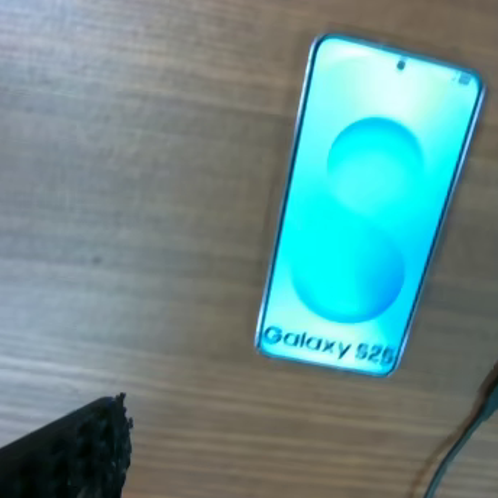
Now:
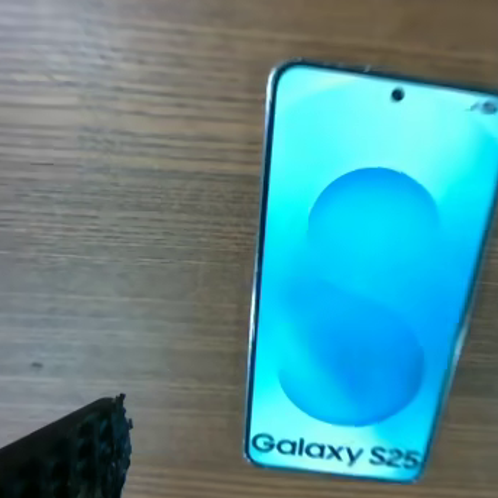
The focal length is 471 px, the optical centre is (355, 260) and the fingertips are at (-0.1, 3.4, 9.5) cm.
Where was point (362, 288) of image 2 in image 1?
[364, 211]
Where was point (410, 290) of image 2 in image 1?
[397, 215]
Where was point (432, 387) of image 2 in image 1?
[408, 295]
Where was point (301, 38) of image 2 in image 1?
[337, 18]
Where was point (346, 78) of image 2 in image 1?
[367, 49]
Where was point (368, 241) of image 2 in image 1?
[371, 173]
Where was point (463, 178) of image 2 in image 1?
[442, 133]
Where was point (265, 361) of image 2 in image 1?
[283, 263]
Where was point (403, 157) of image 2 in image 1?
[401, 112]
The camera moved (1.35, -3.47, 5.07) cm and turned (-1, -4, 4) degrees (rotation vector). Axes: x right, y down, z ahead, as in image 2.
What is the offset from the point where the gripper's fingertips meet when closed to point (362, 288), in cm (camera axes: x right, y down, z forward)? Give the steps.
Same point in image 1: (364, 211)
Lens distortion: small
Without the rotation = (364, 211) rotated by (1, 4, -4) degrees = (393, 201)
Parallax in y = 201 - 288 = -87 px
Pixels from centre = 201 - 260 = -59 px
Depth = (focal length * move down - pixels from centre * move ahead) / parallax = (471 * (-3.47) - (-59) * 5.07) / (-87) = (-1634.37 - (-299.13)) / (-87) = -1335.24 / (-87) = 15.3 cm
Right of the camera = (x - centre x) * depth / focal length = (362 - 355) * 15.3 / 471 = 0.2 cm
Down from the camera = (y - centre y) * depth / focal length = (288 - 260) * 15.3 / 471 = 0.9 cm
Offset = (right, down, depth) - fingertips = (0.2, 0.9, 15.3) - (-0.1, 3.4, 9.5) = (0.3, -2.5, 5.8) cm
Between the fingers? no
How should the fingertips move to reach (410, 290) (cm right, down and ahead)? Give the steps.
Same point in image 1: (397, 215)
Lens distortion: small
Without the rotation = (397, 215) rotated by (1, 4, -4) degrees = (427, 202)
Parallax in y = 202 - 290 = -88 px
Pixels from centre = 202 - 260 = -58 px
Depth = (focal length * move down - pixels from centre * move ahead) / parallax = (471 * (-3.47) - (-58) * 5.07) / (-88) = (-1634.37 - (-294.06)) / (-88) = -1340.31 / (-88) = 15.2 cm
Right of the camera = (x - centre x) * depth / focal length = (410 - 355) * 15.2 / 471 = 1.8 cm
Down from the camera = (y - centre y) * depth / focal length = (290 - 260) * 15.2 / 471 = 1.0 cm
Offset = (right, down, depth) - fingertips = (1.8, 1.0, 15.2) - (-0.1, 3.4, 9.5) = (1.9, -2.4, 5.7) cm
Between the fingers? no
